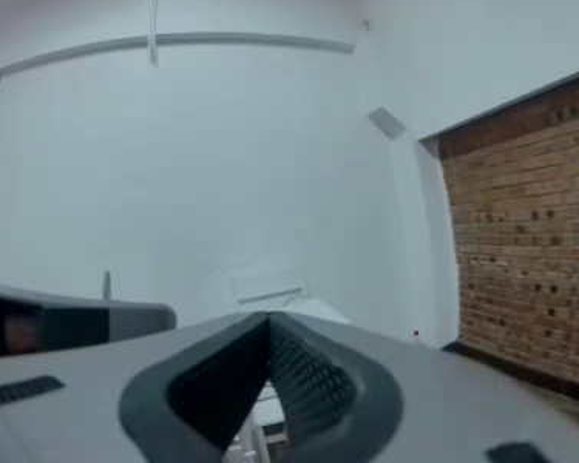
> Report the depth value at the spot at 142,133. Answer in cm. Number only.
89.0
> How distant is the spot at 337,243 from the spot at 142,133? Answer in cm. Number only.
109.1
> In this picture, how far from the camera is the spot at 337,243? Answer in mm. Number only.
1204
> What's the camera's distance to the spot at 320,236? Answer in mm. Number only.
1172
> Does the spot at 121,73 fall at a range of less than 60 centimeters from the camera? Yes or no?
no
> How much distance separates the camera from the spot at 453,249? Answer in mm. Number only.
1279
